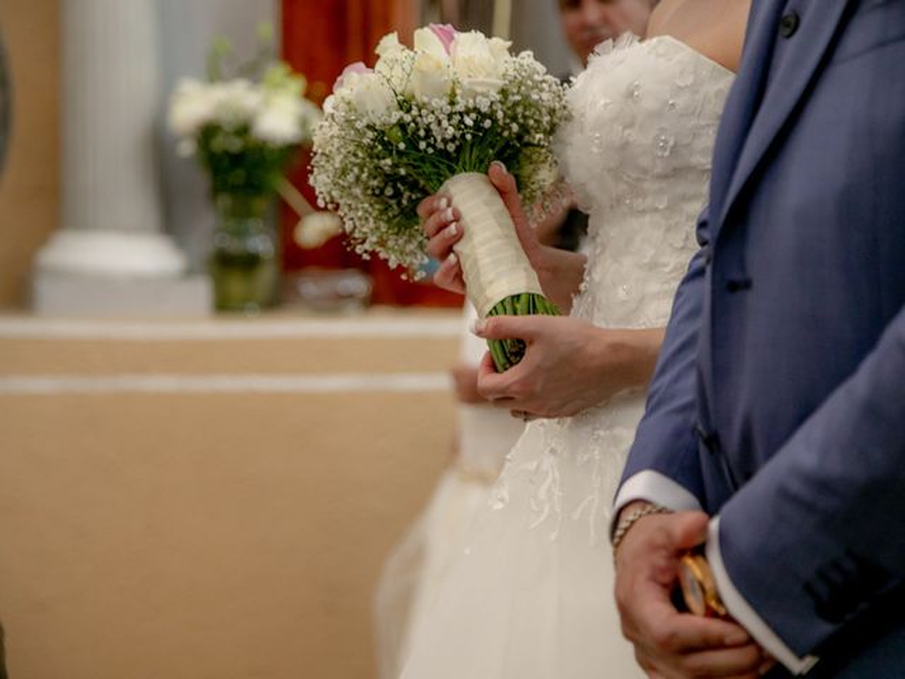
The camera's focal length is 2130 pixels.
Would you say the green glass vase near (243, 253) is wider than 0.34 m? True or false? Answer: false
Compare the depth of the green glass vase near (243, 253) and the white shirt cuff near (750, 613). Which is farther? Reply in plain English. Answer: Farther: the green glass vase
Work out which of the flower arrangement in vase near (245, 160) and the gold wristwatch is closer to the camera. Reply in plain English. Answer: Looks like the gold wristwatch.
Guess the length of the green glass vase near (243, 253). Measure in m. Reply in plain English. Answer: It comes to about 0.24 m.
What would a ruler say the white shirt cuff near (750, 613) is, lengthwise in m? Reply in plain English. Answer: I'd guess 0.12 m.
